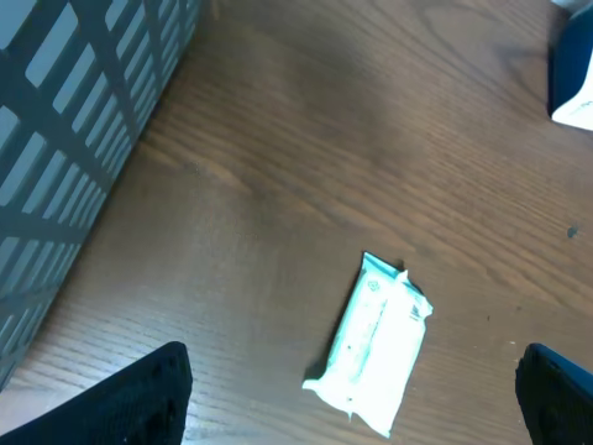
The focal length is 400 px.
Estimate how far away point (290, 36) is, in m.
0.37
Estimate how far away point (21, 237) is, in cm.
15.5
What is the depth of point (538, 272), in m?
0.43
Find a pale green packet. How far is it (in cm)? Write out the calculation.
Pixel: (361, 385)
Opposite edges: (345, 411), (407, 280)
Span in the image = √((407 - 345)² + (411 - 280)²) = 145 px
True span ≈ 12.1 cm
Distance = focal length · true span / span in the image = 400 · 12.1 / 145 = 33.4 cm
